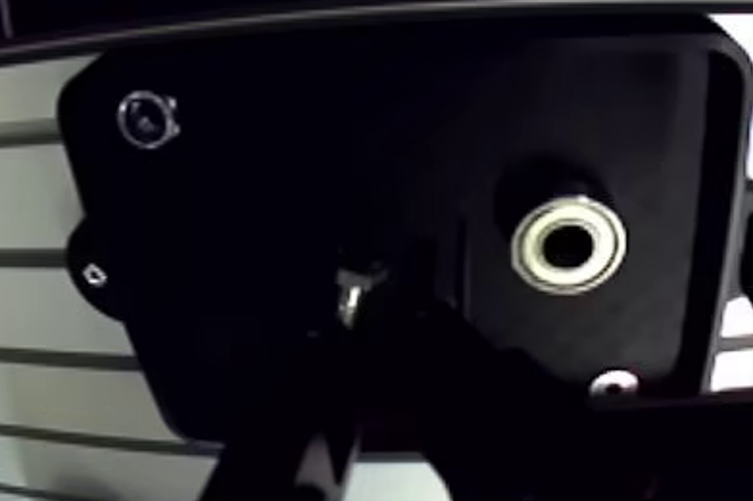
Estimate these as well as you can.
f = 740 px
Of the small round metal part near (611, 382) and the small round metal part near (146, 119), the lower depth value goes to the small round metal part near (146, 119).
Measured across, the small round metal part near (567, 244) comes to 3.4 cm.
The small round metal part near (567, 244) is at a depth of 22.5 cm.
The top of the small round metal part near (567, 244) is 1.6 cm above the table.
